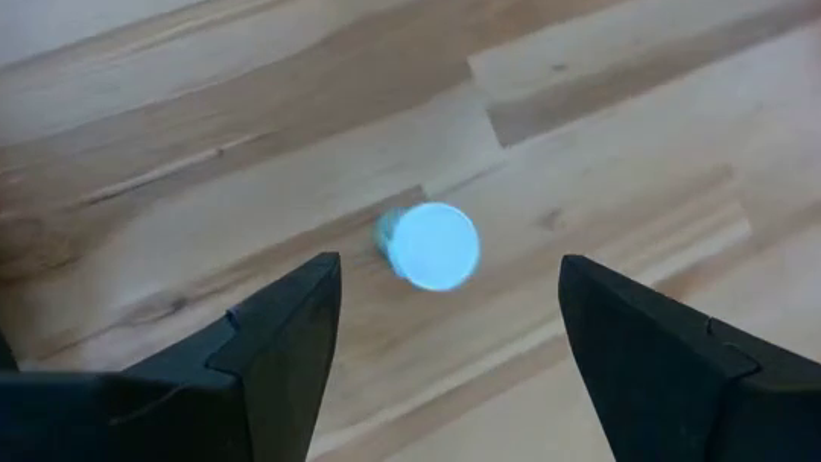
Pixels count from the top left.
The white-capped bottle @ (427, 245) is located 4.1 centimetres from the end effector's fingertips.
